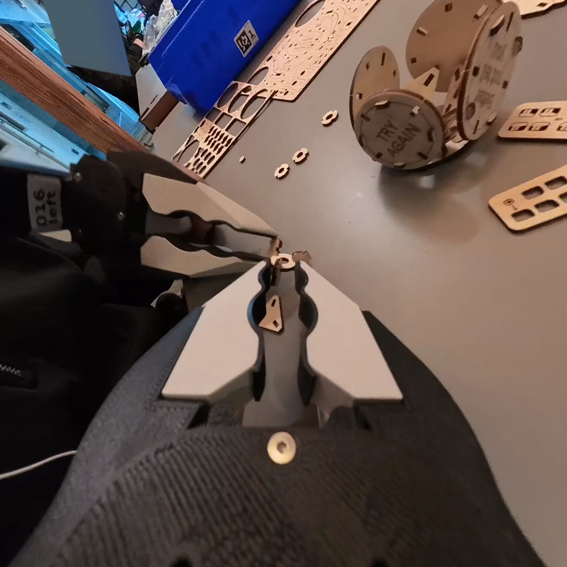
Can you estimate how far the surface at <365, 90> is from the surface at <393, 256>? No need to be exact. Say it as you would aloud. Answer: Eleven centimetres
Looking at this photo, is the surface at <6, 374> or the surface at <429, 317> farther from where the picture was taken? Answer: The surface at <6, 374>
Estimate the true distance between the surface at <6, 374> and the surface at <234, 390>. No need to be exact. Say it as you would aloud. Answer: Nineteen centimetres
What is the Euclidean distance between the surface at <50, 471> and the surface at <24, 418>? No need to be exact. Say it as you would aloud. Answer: Four centimetres
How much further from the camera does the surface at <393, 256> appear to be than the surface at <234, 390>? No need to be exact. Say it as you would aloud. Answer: Nine centimetres
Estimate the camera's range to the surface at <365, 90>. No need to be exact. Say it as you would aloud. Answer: Sixteen centimetres
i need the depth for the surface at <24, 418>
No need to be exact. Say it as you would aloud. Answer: Fifteen centimetres
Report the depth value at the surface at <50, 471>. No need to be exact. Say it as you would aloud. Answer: Fourteen centimetres
